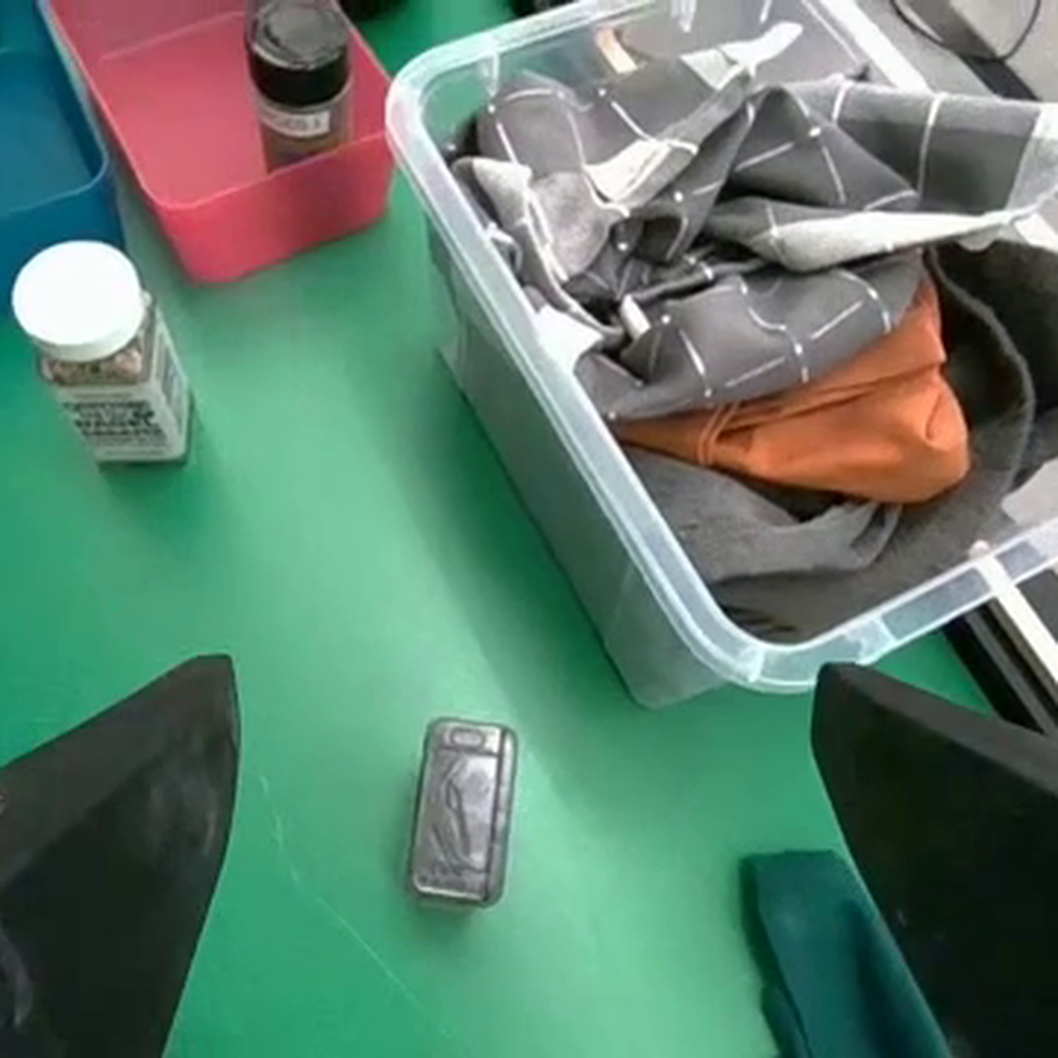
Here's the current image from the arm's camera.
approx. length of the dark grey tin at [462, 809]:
58 mm
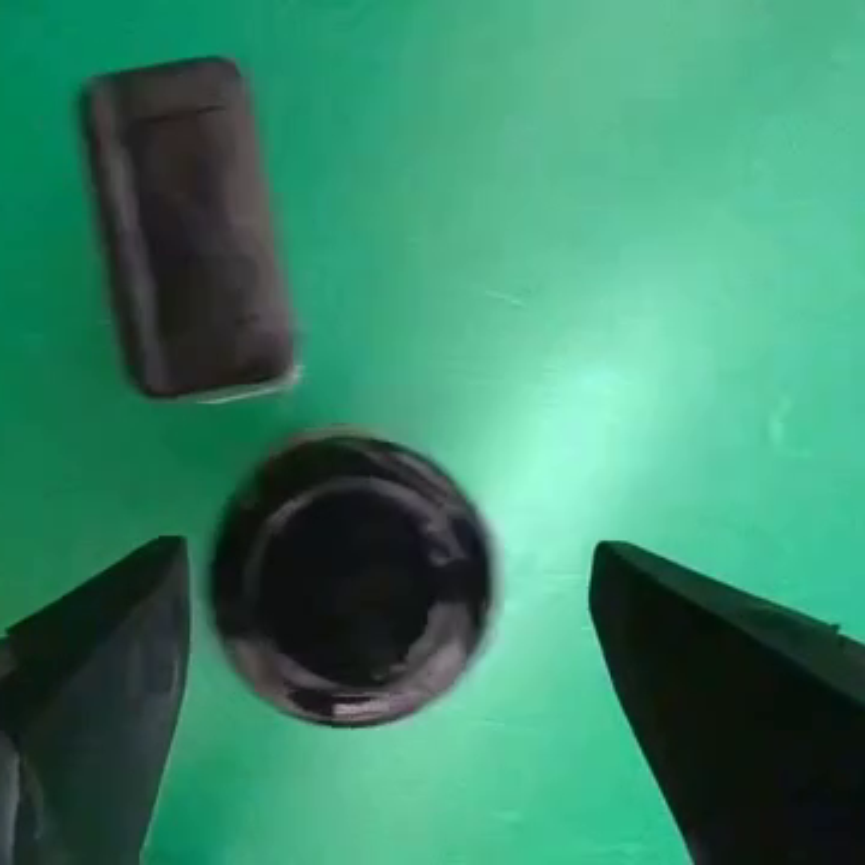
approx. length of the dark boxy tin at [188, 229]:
59 mm
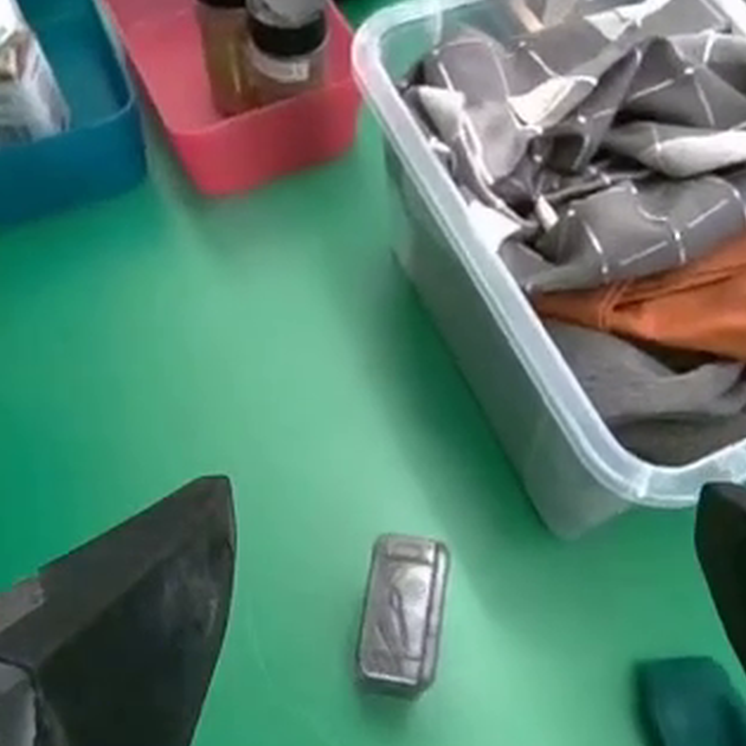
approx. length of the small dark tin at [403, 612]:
60 mm
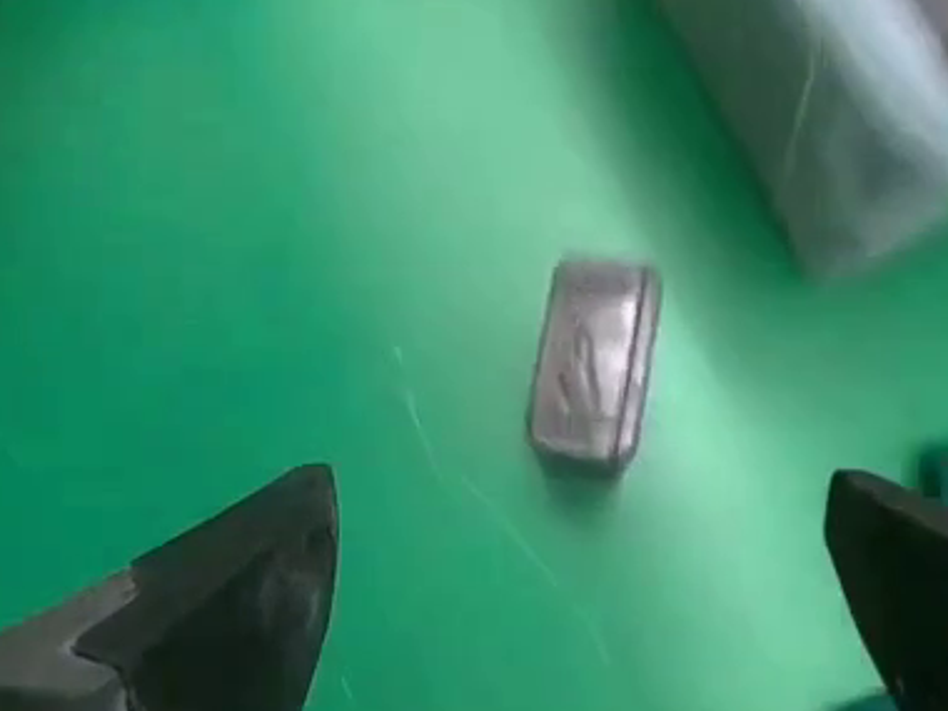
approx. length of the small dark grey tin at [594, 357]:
59 mm
